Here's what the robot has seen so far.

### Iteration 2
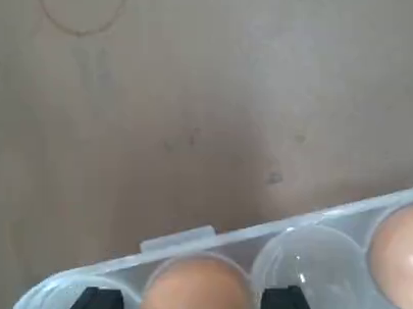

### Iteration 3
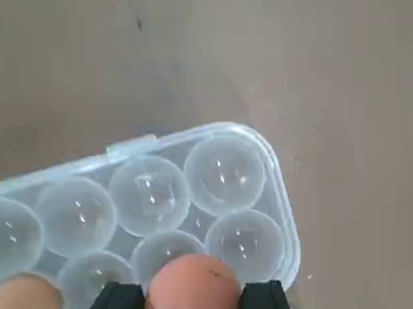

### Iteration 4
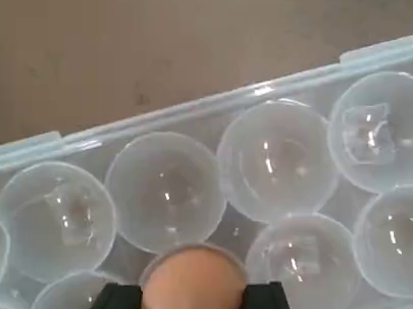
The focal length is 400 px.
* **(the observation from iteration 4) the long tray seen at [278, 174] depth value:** 17.1 cm
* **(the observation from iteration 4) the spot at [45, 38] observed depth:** 19.0 cm
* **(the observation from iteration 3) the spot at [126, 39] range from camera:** 27.3 cm
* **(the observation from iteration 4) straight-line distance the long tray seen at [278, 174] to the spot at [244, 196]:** 1.8 cm
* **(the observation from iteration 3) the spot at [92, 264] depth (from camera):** 24.8 cm
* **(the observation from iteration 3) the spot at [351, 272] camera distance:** 26.5 cm
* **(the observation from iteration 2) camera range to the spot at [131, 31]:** 19.0 cm
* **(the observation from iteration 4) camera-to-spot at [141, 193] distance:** 17.1 cm
